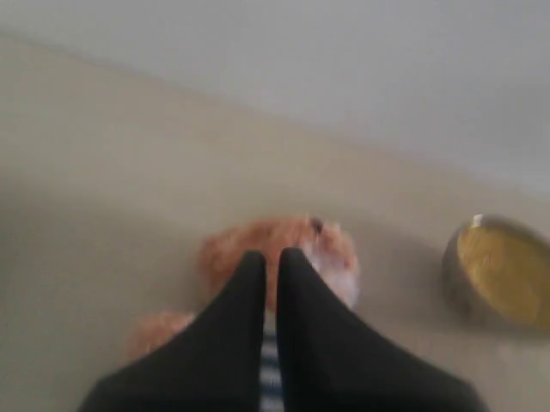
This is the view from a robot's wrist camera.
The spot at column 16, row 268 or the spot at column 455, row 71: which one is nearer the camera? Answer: the spot at column 16, row 268
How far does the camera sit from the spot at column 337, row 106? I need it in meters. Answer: 0.556 metres
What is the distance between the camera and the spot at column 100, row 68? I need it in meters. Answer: 0.582 metres
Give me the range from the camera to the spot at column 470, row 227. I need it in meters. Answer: 0.471 metres
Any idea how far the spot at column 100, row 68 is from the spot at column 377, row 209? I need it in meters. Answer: 0.417 metres
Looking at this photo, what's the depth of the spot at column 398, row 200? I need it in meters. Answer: 0.565 metres
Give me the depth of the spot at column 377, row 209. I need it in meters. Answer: 0.539 metres
